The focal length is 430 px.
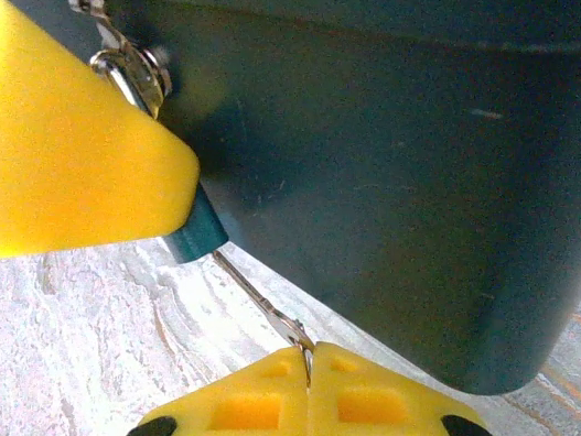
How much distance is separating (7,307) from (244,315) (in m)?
0.161

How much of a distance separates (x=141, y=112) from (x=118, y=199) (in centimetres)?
1.4

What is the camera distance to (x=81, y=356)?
0.661 ft

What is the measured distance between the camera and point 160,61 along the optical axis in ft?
0.244

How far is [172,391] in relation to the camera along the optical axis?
169mm

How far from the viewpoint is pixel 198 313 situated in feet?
0.585

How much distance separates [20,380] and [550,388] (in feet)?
0.749

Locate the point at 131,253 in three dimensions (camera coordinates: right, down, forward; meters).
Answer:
(-0.078, 0.017, 0.213)

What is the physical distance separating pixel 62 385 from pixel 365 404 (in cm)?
17.8

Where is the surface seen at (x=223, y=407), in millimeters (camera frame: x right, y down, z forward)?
(-11, 31, 72)

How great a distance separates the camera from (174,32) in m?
0.066

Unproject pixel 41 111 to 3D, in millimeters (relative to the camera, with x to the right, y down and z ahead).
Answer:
(-33, -14, 57)

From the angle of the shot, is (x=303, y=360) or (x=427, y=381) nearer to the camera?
(x=303, y=360)

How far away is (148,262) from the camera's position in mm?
205

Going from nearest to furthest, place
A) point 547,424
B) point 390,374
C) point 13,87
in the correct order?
point 13,87 → point 390,374 → point 547,424

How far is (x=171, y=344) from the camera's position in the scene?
0.587 feet

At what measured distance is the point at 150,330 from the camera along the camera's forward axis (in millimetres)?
187

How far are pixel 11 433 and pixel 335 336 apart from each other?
0.541 ft

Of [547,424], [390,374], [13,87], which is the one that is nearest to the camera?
[13,87]

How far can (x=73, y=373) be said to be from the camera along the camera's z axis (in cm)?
19.9

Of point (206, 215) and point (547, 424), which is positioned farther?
point (547, 424)

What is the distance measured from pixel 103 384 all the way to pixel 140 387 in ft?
0.073

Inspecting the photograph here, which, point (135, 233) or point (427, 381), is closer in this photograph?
point (135, 233)
